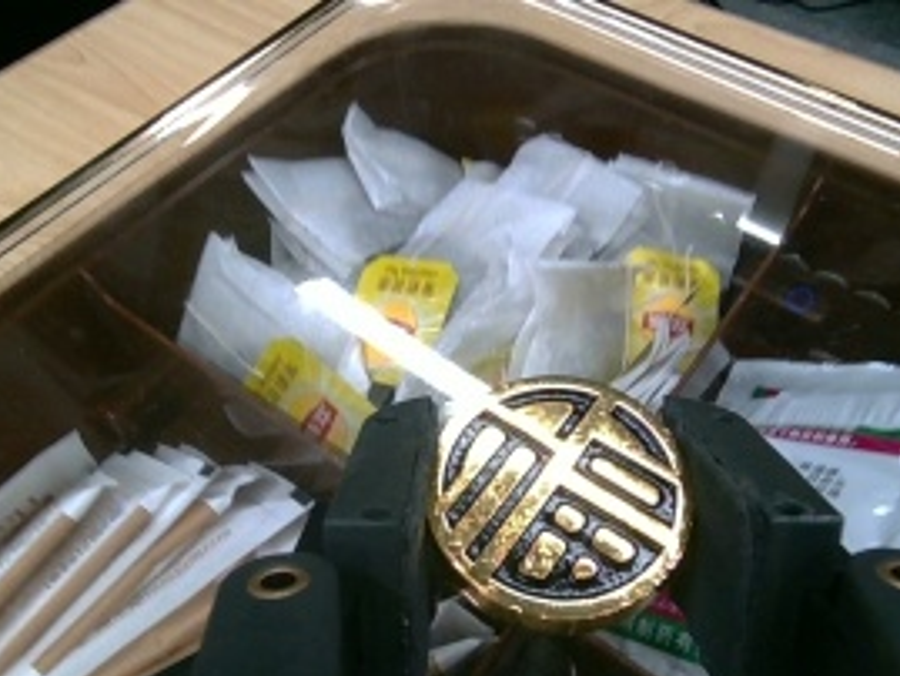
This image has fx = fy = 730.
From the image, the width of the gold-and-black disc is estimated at 0.030 m.
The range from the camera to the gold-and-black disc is 0.088 m.
